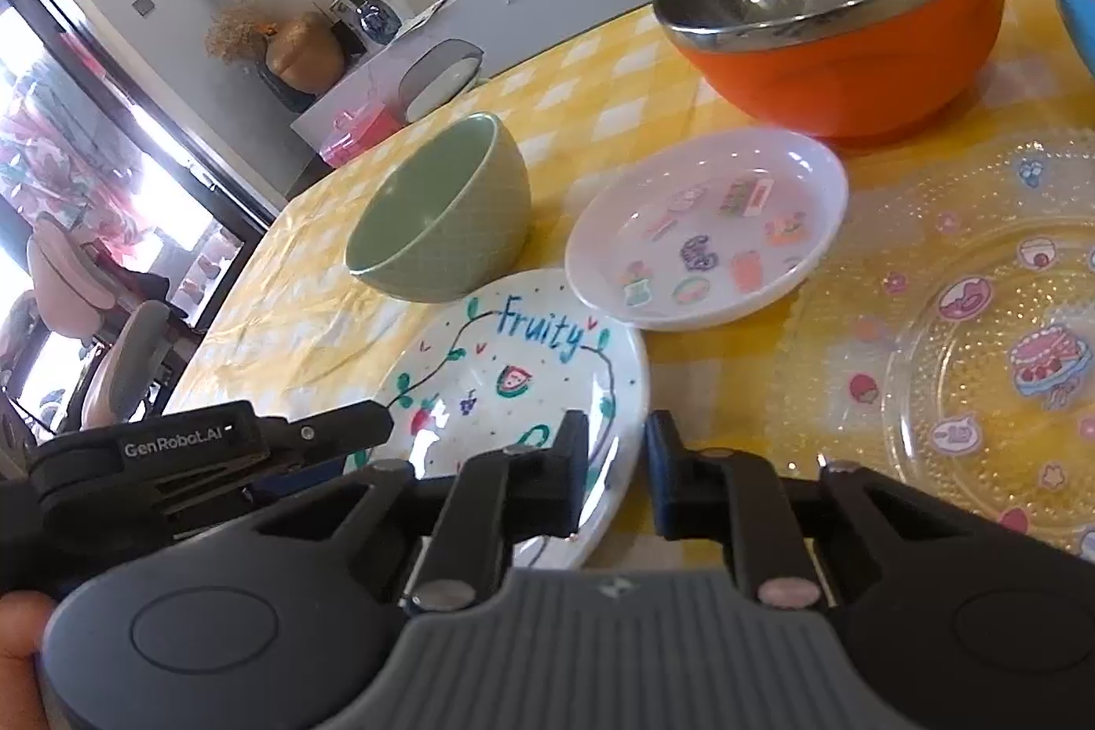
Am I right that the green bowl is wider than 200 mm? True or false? false
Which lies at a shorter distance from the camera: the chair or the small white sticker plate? small white sticker plate
